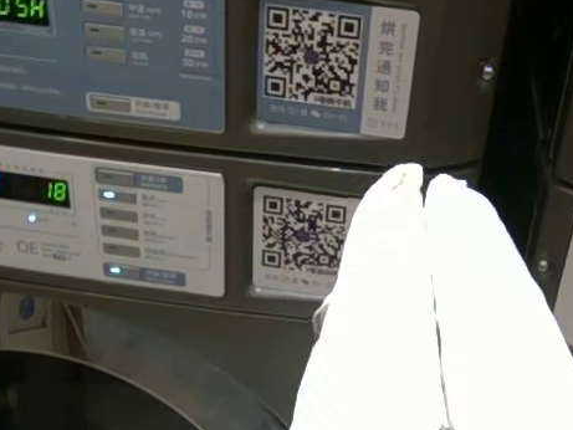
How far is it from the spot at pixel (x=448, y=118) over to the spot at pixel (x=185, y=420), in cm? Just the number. 35.7
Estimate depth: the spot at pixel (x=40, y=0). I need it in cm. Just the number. 53.5
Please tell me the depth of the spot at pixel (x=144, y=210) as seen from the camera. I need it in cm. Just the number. 60.1
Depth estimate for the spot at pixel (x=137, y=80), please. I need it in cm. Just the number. 54.9
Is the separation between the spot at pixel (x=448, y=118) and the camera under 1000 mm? Yes
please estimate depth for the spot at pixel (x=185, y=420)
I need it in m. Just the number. 0.715
